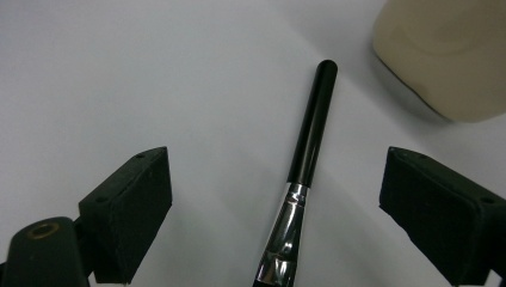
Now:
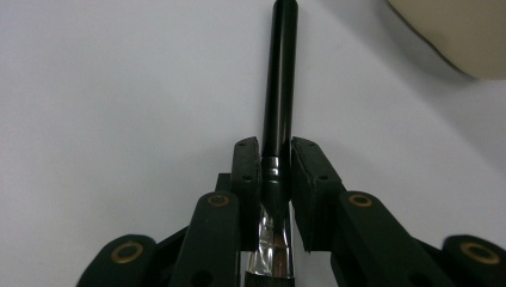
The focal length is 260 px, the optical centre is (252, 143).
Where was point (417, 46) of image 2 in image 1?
[404, 93]
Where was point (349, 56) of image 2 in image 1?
[349, 100]
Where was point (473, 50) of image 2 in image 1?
[447, 99]
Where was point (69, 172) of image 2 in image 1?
hidden
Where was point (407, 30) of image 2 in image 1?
[395, 80]
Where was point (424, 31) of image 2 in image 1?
[409, 82]
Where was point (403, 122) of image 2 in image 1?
hidden
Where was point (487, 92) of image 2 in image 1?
[462, 132]
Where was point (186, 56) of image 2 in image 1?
[214, 96]
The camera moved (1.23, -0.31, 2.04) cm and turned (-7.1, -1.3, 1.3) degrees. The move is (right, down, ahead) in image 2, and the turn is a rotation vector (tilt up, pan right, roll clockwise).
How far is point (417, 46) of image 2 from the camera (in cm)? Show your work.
In image 1: (404, 93)
Lens distortion: small
With the camera's turn undone = (404, 93) rotated by (7.1, 1.3, -1.3) degrees = (416, 54)
Shift in y = 54 - 46 = 8 px, too small to triangulate
Depth ≈ 12.4 cm
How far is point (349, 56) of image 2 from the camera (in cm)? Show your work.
In image 1: (349, 100)
Lens distortion: small
With the camera's turn undone = (349, 100) rotated by (7.1, 1.3, -1.3) degrees = (357, 63)
Shift in x = 357 - 349 = 8 px, too small to triangulate
Depth ≈ 12.2 cm
